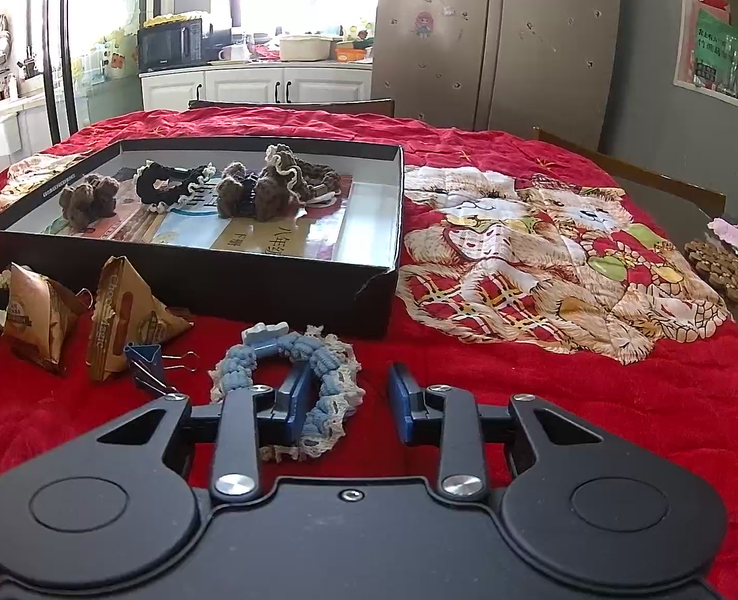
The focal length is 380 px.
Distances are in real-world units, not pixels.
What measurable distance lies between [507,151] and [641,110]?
990 mm

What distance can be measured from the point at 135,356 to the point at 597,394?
0.22 metres

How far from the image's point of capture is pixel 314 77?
5.162ft

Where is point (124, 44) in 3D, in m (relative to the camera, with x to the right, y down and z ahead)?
(-1.396, -1.453, 1.529)

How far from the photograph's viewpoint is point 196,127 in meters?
0.52

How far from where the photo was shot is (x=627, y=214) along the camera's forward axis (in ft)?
1.14

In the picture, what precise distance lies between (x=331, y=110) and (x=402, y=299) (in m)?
0.62

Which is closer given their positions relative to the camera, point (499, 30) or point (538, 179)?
point (538, 179)

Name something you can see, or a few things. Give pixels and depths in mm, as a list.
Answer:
- blue scrunchie [322, 367]: 139 mm

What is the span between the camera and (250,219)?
0.900 ft

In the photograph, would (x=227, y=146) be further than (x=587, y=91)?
No

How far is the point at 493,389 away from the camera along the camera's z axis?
0.17 meters

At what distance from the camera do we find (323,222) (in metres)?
0.28

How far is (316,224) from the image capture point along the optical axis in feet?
0.89

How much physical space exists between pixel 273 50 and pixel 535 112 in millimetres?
1359

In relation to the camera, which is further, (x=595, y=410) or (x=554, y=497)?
(x=595, y=410)

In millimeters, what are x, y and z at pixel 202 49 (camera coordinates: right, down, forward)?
(-848, -1284, 1554)

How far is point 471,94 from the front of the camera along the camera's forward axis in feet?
3.98
